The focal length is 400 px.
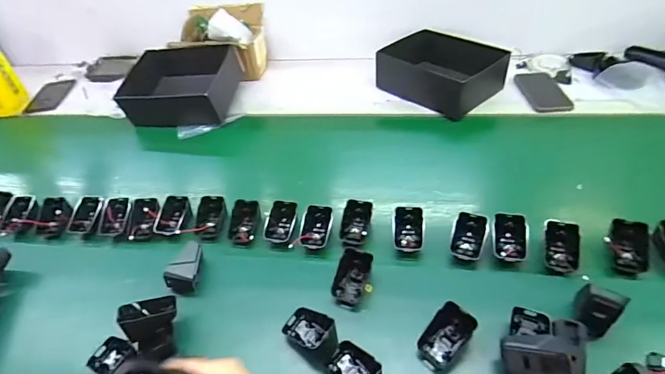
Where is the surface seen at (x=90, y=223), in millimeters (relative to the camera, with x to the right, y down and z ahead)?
(-418, 62, 683)

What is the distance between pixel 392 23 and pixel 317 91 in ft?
2.310

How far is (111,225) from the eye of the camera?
0.668 meters

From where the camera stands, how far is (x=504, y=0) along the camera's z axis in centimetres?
121.2

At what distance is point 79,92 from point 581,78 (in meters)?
1.278

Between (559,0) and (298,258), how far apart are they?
40.65 inches

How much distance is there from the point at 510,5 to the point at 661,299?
0.933 meters

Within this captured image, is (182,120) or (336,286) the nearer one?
(336,286)

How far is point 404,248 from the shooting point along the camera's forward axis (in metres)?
0.578

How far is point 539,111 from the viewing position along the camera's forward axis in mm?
831

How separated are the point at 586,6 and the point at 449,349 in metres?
1.031

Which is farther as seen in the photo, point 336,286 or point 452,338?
point 336,286

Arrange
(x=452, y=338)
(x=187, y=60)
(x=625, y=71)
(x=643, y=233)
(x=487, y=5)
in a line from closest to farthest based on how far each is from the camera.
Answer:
(x=452, y=338) → (x=643, y=233) → (x=625, y=71) → (x=187, y=60) → (x=487, y=5)

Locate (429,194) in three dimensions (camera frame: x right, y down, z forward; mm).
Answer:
(163, 13, 672)

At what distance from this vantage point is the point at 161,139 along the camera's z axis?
110.1cm

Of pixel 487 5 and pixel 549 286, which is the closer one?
pixel 549 286

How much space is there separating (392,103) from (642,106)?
1.562 feet

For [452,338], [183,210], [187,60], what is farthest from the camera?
[187,60]

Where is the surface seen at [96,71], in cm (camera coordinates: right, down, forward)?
(-69.7, -34.1, 116.0)

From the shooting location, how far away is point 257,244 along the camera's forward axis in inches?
24.85

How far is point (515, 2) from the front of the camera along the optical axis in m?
1.189

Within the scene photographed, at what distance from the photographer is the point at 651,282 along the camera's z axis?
2.078 feet

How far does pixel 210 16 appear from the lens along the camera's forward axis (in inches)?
39.09
